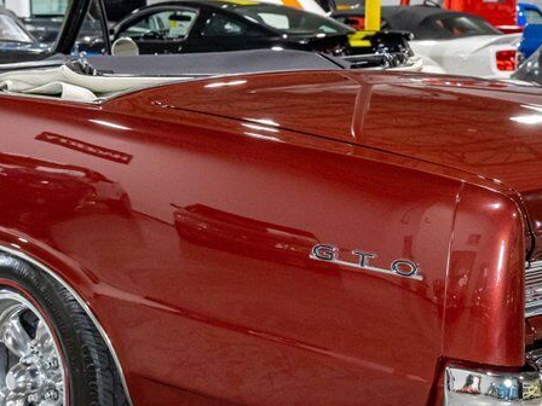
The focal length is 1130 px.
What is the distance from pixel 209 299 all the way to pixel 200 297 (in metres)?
0.02

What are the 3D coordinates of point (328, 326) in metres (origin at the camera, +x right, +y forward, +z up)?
(0.10, 2.07, -0.22)

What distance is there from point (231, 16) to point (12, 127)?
26.3 feet

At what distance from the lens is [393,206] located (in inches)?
78.9

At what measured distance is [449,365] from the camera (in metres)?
1.97

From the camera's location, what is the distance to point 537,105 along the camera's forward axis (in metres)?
2.86

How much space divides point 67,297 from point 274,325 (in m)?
0.58

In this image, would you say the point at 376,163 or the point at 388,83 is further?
the point at 388,83

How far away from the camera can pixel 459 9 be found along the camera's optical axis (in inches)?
695

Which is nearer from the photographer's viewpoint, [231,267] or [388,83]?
[231,267]

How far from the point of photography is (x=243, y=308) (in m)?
2.17

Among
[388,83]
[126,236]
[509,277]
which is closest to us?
[509,277]

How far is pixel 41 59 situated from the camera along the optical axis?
4.39 m

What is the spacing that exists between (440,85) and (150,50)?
7617mm

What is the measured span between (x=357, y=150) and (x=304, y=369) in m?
0.43

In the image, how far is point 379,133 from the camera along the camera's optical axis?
2.34 m

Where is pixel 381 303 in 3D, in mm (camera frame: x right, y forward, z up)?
(194, 2003, -177)

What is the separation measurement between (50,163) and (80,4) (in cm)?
225

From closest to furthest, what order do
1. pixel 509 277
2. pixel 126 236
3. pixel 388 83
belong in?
pixel 509 277 < pixel 126 236 < pixel 388 83

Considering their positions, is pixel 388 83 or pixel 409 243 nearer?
pixel 409 243

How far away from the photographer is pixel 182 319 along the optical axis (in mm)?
2261

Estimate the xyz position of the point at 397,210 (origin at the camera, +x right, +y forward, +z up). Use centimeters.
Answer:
(22, 200, -1)

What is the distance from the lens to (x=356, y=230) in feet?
6.66
